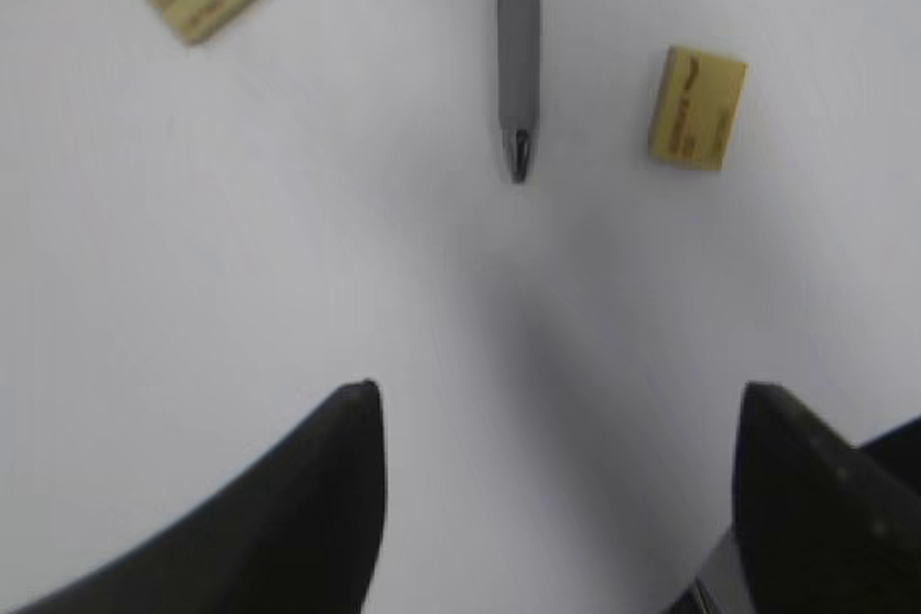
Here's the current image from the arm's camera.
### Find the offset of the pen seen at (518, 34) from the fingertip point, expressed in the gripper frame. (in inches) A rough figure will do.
left: 0, up: 2 and forward: 5

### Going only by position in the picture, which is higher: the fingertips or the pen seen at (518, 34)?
the pen seen at (518, 34)

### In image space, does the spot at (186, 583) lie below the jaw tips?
yes

